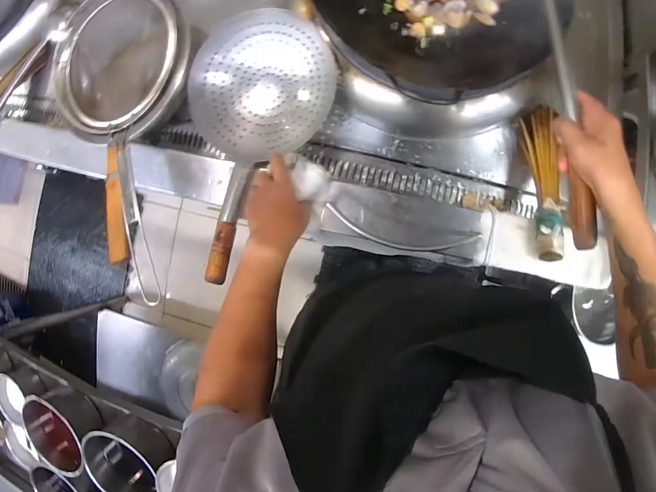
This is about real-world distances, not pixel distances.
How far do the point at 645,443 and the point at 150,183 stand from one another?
770 mm

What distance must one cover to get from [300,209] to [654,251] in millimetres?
474

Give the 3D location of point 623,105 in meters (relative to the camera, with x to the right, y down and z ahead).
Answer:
(0.596, -0.283, 0.617)

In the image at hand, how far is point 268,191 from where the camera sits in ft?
1.917

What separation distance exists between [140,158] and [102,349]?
952 mm

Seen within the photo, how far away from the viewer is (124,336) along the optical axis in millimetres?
1261

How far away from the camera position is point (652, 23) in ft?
1.661

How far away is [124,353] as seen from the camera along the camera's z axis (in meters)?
1.256

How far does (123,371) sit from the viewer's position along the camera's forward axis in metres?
1.243

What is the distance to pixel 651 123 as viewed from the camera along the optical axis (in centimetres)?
54.2

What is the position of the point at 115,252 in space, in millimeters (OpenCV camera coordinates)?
(-326, 15, 551)

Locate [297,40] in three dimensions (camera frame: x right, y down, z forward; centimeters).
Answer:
(-6.2, -34.8, 62.3)

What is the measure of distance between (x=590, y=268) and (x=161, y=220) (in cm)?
142.9

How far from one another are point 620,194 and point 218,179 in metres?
0.604

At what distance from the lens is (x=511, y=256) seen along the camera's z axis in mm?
627

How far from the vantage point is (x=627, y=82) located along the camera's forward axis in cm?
61.1

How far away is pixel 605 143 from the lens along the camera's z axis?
12.49 inches
